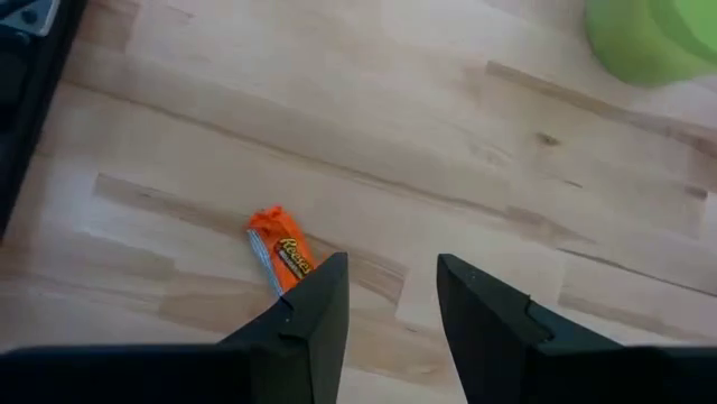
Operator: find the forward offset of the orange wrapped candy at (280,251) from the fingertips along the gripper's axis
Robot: 132 millimetres.
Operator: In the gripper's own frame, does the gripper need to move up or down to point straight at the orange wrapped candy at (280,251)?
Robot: Down.
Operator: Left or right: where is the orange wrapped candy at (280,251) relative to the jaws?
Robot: Left.
